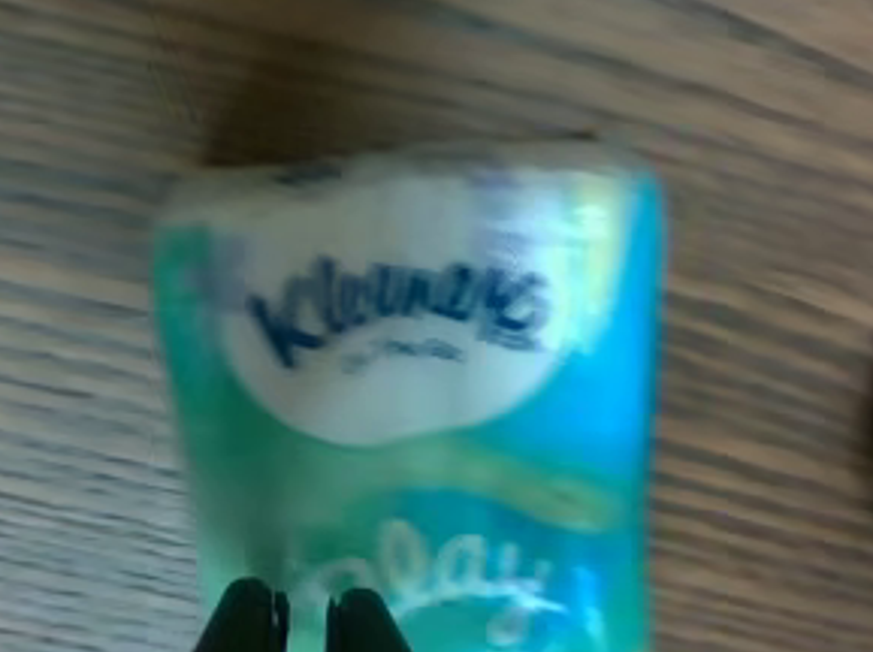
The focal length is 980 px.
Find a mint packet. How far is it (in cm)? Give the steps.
Pixel: (412, 294)
Endpoints: (194, 496), (649, 453)
Size in pixels = sqrt((649 - 194)^2 + (496 - 453)^2) = 457 px
True size ≈ 4.8 cm
Depth = focal length * true size / size in pixels = 980 * 4.8 / 457 = 10.3 cm
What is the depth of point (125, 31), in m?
0.112
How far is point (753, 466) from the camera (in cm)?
13.2
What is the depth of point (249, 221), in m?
0.094
